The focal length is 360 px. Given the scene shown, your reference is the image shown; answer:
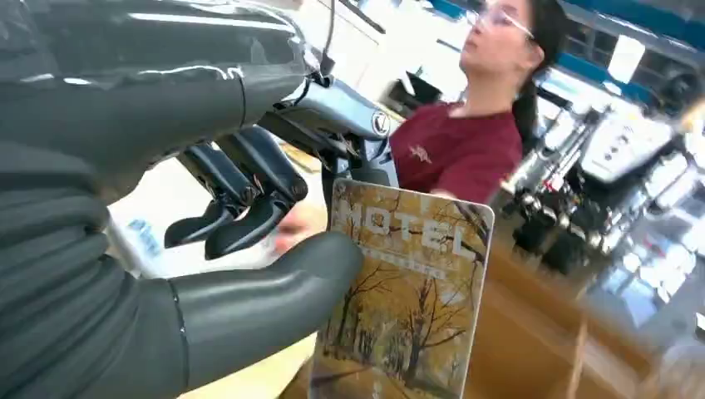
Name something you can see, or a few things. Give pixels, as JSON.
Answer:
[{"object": "card", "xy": [406, 291]}]

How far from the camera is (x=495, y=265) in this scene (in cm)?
24.6
